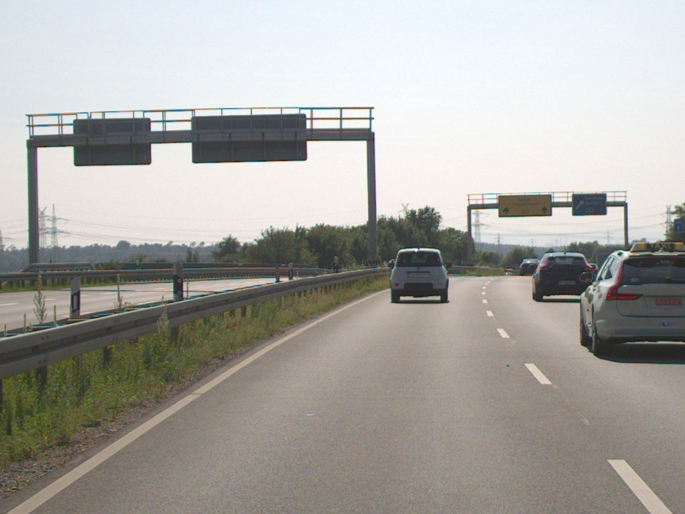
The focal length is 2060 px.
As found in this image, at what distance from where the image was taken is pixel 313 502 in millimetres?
12088

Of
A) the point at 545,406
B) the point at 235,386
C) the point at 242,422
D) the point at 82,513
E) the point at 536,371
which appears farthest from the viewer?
the point at 536,371

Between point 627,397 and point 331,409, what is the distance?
310 cm

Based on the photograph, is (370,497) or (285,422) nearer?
(370,497)

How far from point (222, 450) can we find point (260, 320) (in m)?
19.2

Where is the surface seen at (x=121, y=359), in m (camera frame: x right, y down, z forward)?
(-2.44, 1.13, 22.81)

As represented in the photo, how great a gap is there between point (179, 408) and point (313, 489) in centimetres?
637

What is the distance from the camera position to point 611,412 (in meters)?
18.5

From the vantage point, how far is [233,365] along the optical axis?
84.0 ft

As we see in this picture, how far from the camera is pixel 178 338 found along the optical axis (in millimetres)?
23979

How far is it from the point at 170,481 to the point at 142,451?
195 centimetres

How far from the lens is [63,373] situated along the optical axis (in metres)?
19.3

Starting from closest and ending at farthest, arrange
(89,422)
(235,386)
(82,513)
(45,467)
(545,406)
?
1. (82,513)
2. (45,467)
3. (89,422)
4. (545,406)
5. (235,386)

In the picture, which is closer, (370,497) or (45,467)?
(370,497)

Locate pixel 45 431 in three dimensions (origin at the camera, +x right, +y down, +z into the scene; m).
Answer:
(-2.19, 1.28, 15.31)

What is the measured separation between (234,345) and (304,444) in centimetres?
1282

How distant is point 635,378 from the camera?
23082mm

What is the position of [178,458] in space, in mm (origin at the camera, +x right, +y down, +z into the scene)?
(-1152, 1408, 14542)

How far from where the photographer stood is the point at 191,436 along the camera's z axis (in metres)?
16.2

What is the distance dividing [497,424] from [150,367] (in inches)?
268

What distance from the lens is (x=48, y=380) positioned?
735 inches

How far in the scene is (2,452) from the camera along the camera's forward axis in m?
14.1
